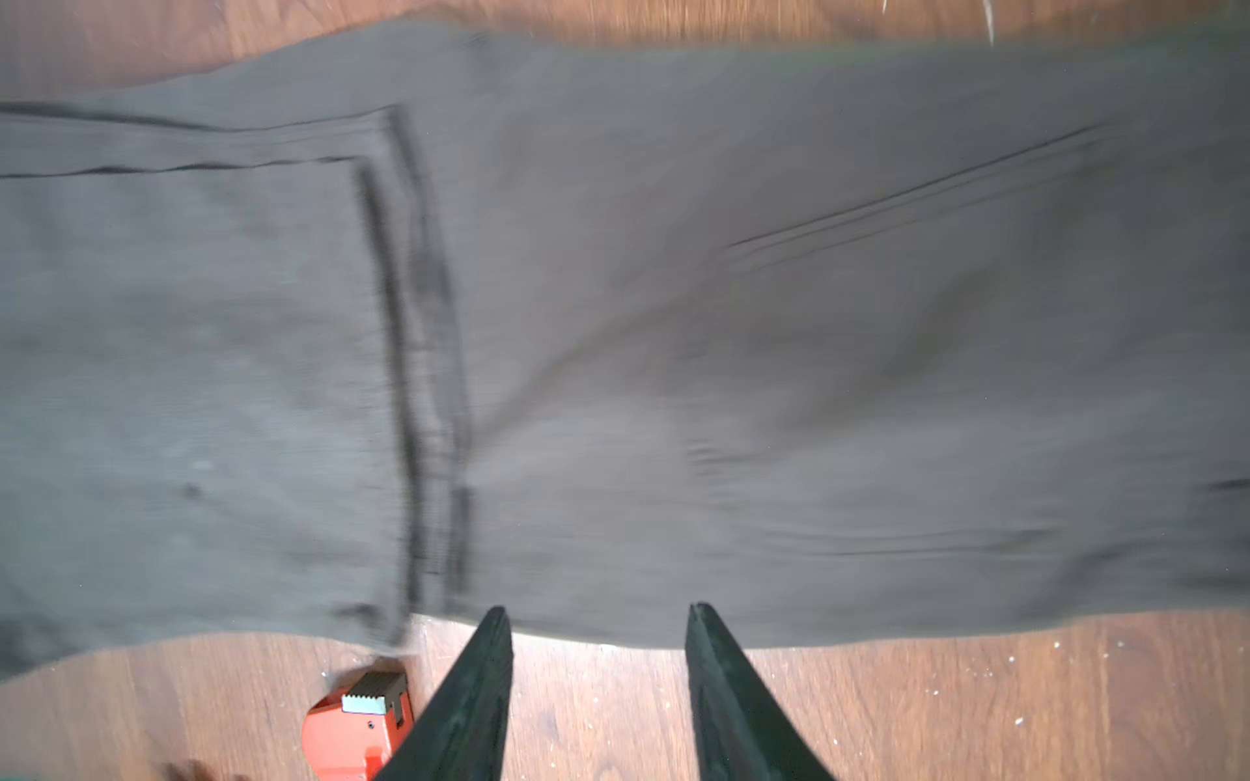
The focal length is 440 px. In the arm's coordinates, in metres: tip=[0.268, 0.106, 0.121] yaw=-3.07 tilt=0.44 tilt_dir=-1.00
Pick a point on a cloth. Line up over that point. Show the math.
Cloth: pixel (592, 340)
Going straight down, the gripper lands at: (647, 486)
Error right in the picture: about -0.026 m
Error up in the picture: about 0.059 m
Picture right, in the arm's axes = (cos(yaw), sin(yaw)) = (cos(-3.07), sin(-3.07)) = (-0.997, -0.072)
Picture up, in the arm's axes = (-sin(yaw), cos(yaw)) = (0.072, -0.997)
Move = error right * picture right + error up * picture up = -0.026 * (-0.997, -0.072) + 0.059 * (0.072, -0.997) = (0.030, -0.057) m
Goal = tip + move = (0.268, 0.106) + (0.030, -0.057) = (0.298, 0.049) m
Length of the move = sqrt(0.030^2 + (-0.057)^2) = 0.064 m
Lined up before moving (within 0.02 m)? 0.064 >= 0.02, so no
